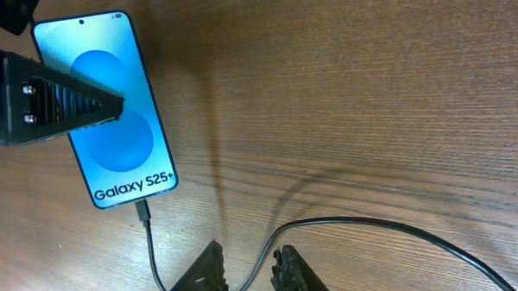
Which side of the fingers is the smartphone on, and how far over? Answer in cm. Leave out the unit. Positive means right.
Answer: -13.2
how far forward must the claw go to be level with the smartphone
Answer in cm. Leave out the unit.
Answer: 16.3
